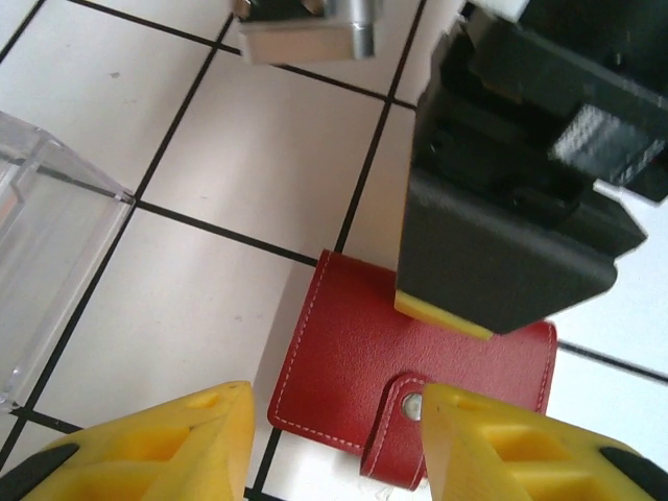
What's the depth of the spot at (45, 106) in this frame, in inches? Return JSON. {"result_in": 8.2}
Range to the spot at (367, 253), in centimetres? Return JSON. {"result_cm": 19.7}
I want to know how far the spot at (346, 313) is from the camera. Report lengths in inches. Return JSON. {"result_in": 6.6}
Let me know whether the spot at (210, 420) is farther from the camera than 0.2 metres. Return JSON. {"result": false}
